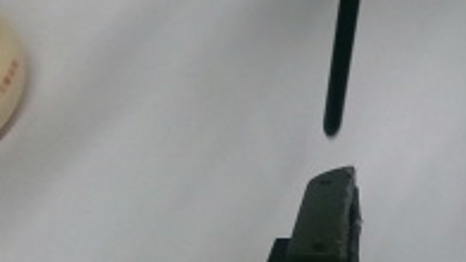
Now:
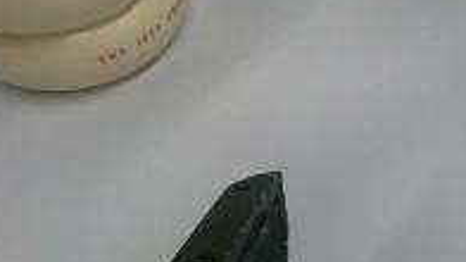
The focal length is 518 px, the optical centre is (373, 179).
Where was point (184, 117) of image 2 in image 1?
[40, 199]
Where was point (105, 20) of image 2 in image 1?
out of view
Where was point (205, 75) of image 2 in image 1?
[62, 143]
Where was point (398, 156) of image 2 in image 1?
[283, 206]
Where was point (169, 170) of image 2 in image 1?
out of view
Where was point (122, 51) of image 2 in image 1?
out of view
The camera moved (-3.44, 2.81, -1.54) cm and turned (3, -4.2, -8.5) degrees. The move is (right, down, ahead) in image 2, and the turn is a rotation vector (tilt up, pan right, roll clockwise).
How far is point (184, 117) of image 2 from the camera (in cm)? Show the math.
Same point in image 1: (40, 199)
Lens distortion: small
Corrected for the turn = (40, 199) rotated by (-3, 4.2, 8.5) degrees = (90, 180)
Parallax in x = 90 - 184 = -94 px
Pixels from centre = 90 - 373 = -283 px
Depth = (focal length * move right - pixels from centre * move ahead) / parallax = (518 * (-3.44) - (-283) * (-1.54)) / (-94) = (-1781.92 - 435.82) / (-94) = -2217.74 / (-94) = 23.6 cm
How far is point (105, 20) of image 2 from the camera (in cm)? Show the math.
Same point in image 1: out of view, so can't triangulate
Depth: about 21.3 cm
